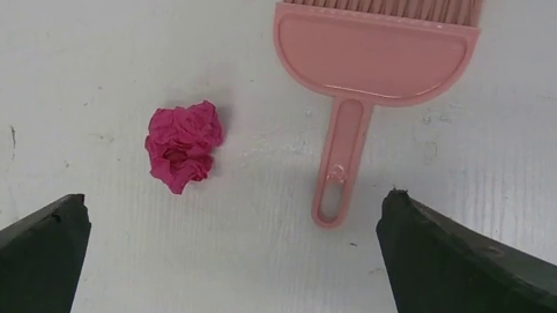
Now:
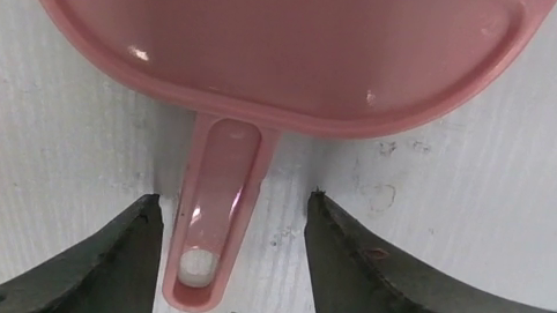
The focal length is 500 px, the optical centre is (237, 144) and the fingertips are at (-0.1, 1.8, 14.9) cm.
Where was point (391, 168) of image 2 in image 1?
[430, 132]
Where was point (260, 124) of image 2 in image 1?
[362, 100]
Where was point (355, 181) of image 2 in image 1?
[414, 141]
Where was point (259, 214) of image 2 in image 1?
[366, 157]
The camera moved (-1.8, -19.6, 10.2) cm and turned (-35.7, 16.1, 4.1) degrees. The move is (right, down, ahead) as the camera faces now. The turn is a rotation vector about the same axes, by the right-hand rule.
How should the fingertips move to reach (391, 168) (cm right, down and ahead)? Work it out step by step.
In image 1: (430, 132)
Lens distortion: small
Without the rotation = (430, 132) rotated by (35.7, -16.1, -4.1) degrees = (290, -233)
Shift in y = -233 - 168 = -401 px
Pixels from centre = -233 - 144 = -377 px
Depth = (focal length * move down - pixels from centre * move ahead) / shift = (500 * (-19.6) - (-377) * 10.2) / (-401) = (-9800 - (-3845.4)) / (-401) = -5954.6 / (-401) = 14.8 cm
Right of the camera = (x - centre x) * depth / focal length = (391 - 237) * 14.8 / 500 = 4.6 cm
Down from the camera = (y - centre y) * depth / focal length = (168 - 144) * 14.8 / 500 = 0.7 cm
From the fingertips = (right, down, depth) - fingertips = (4.6, 0.7, 14.8) - (-0.1, 1.8, 14.9) = (4.7, -1.1, -0.1) cm
Would the fingertips close on that exact spot? maybe
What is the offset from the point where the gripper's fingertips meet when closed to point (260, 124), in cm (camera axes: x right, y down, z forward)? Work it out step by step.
In image 1: (362, 100)
Lens distortion: small
Without the rotation = (362, 100) rotated by (35.7, -16.1, -4.1) degrees = (212, -286)
Shift in y = -286 - 124 = -410 px
Pixels from centre = -286 - 144 = -430 px
Depth = (focal length * move down - pixels from centre * move ahead) / shift = (500 * (-19.6) - (-430) * 10.2) / (-410) = (-9800 - (-4386)) / (-410) = -5414 / (-410) = 13.2 cm
Right of the camera = (x - centre x) * depth / focal length = (260 - 237) * 13.2 / 500 = 0.6 cm
Down from the camera = (y - centre y) * depth / focal length = (124 - 144) * 13.2 / 500 = -0.5 cm
From the fingertips = (right, down, depth) - fingertips = (0.6, -0.5, 13.2) - (-0.1, 1.8, 14.9) = (0.7, -2.3, -1.7) cm
Would the fingertips close on that exact spot? no
